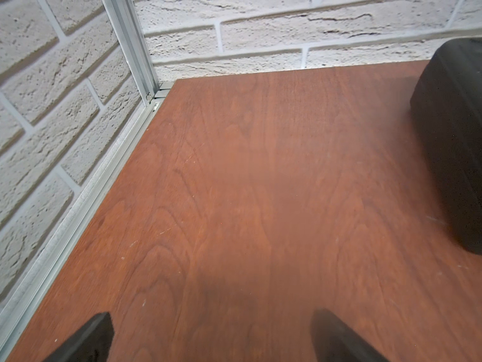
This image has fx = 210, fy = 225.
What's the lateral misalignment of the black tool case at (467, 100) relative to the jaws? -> 19.5 cm to the right
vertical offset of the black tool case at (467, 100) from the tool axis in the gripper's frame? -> 7.6 cm up
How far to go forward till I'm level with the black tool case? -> 11.5 cm
